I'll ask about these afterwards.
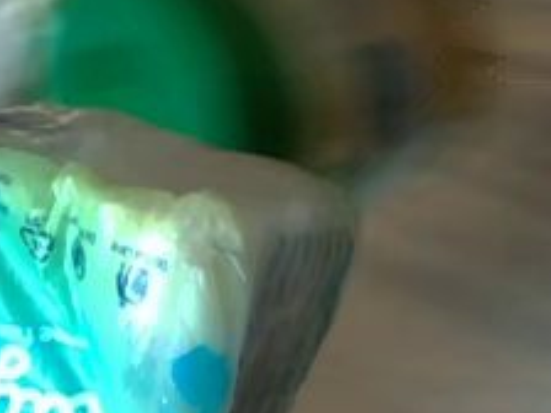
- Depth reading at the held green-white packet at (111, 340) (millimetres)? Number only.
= 82
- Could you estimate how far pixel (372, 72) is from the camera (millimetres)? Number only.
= 175
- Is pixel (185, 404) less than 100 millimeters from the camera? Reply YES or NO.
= YES
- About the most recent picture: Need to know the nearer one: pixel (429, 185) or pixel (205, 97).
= pixel (205, 97)
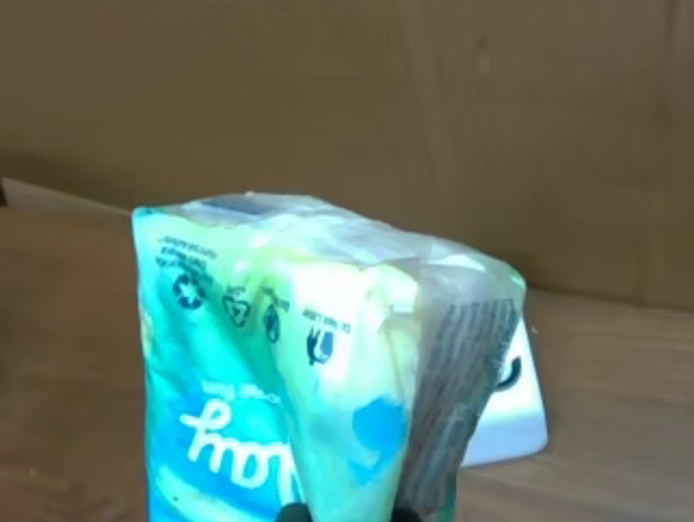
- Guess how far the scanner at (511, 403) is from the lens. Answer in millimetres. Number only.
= 440
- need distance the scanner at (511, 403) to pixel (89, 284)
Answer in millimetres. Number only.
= 462
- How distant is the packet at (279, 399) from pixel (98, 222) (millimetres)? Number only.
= 736
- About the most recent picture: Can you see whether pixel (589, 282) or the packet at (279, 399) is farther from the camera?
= pixel (589, 282)
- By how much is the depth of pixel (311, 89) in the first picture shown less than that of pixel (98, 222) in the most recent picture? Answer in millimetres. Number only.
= 619
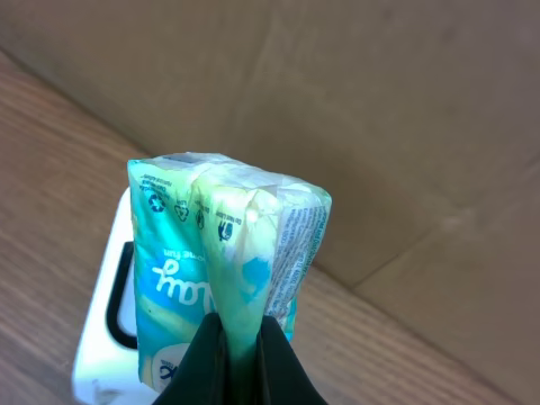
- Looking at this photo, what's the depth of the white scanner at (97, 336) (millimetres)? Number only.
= 169
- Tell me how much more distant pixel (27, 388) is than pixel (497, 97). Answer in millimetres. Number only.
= 31
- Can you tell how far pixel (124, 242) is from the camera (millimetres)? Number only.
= 183
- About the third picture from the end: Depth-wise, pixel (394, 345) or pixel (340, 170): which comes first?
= pixel (340, 170)
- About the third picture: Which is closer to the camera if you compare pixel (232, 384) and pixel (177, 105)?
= pixel (232, 384)
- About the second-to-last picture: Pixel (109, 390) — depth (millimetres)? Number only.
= 627
